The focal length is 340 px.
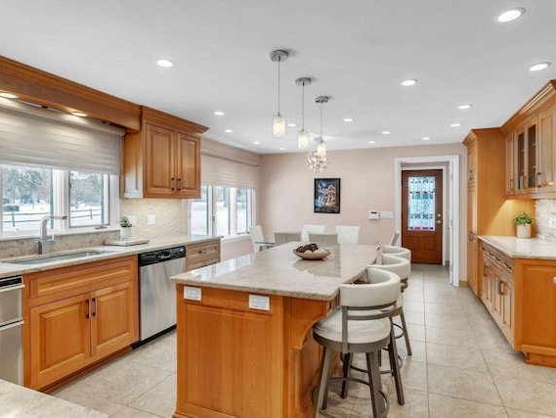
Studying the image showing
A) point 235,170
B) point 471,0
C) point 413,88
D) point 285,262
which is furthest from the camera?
point 235,170

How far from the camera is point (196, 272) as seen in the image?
221 cm

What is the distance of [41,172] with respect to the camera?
310 cm

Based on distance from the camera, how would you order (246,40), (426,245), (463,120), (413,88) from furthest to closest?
(426,245) > (463,120) > (413,88) > (246,40)

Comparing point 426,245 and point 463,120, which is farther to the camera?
point 426,245

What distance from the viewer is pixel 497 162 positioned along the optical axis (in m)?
4.65

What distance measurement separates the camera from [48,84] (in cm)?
274

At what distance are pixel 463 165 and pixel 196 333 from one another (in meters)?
5.28

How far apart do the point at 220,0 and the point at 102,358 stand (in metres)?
2.79

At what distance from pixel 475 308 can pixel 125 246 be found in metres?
4.28

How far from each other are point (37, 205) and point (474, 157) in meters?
5.40

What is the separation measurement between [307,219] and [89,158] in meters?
4.23

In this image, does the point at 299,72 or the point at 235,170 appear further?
the point at 235,170

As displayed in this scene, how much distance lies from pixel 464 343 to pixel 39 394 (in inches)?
141

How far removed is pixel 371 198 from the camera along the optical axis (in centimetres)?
626

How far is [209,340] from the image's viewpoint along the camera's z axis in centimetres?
201

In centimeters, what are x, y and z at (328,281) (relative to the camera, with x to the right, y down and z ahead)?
(29, 42, 198)

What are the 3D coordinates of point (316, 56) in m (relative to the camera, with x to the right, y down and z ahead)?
(0.27, -1.07, 2.40)

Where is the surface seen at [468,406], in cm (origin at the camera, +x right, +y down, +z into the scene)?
(128, 133, 229)

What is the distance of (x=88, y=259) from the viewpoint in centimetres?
266

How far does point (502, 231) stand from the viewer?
15.1 ft

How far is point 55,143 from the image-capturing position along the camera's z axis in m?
3.03

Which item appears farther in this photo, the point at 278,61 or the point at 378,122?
the point at 378,122
